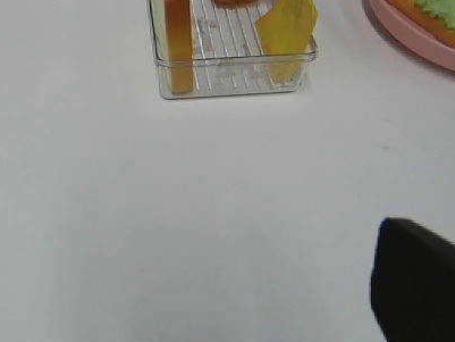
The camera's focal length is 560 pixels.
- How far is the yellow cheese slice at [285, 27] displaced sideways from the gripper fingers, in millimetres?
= right 125
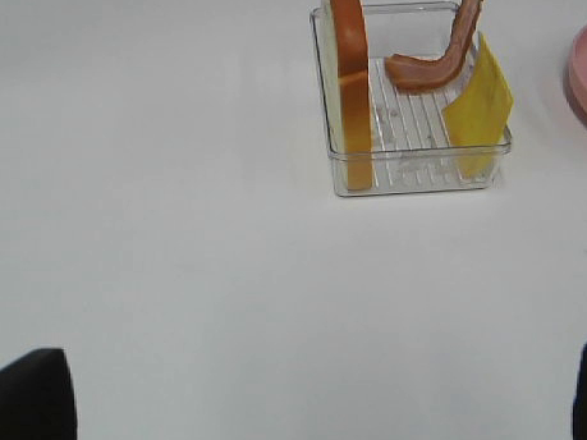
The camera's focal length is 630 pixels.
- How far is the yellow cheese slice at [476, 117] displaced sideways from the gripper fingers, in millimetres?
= right 125
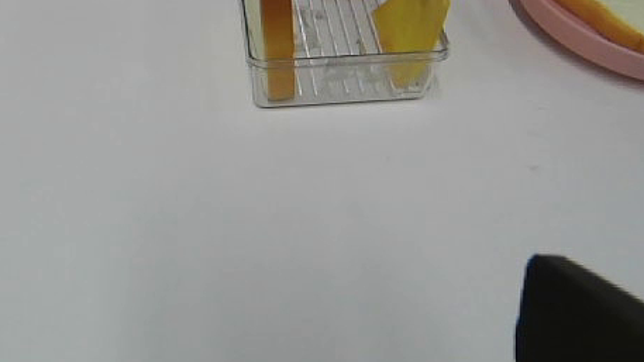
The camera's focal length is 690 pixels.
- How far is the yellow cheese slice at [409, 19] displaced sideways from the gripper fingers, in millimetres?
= right 125
